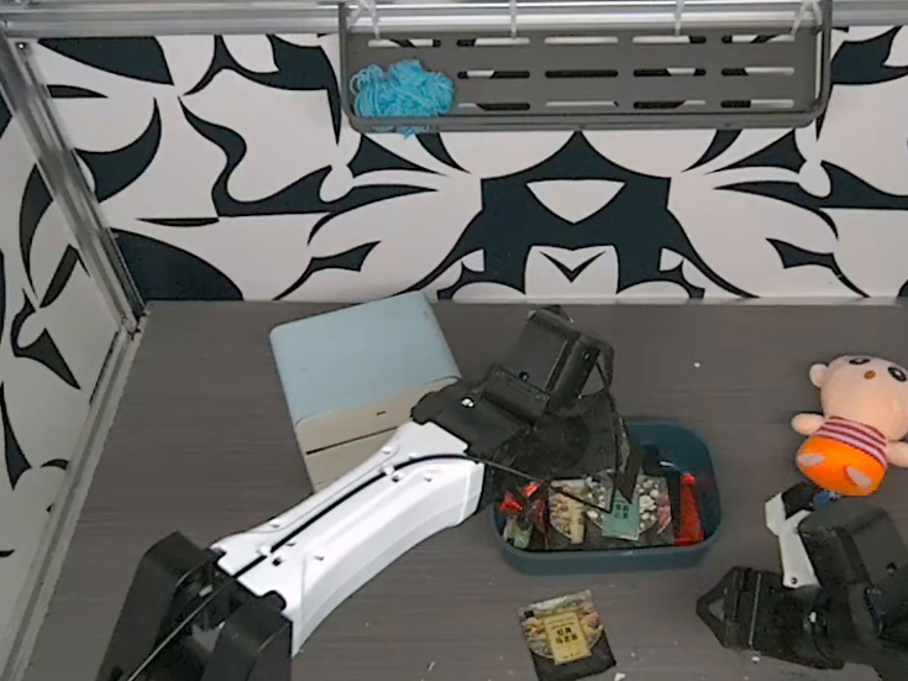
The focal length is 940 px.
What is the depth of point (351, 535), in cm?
53.6
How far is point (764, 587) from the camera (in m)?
0.754
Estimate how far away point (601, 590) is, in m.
0.963
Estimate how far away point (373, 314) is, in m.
0.993
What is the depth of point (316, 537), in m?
0.525
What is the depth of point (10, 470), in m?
1.007
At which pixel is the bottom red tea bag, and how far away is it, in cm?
(688, 533), 99.6 cm
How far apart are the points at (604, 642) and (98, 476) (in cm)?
60.5
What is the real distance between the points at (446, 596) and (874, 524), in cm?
45.6
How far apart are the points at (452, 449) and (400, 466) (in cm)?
4.3
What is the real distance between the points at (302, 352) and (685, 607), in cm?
47.4
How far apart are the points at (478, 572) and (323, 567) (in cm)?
48.0
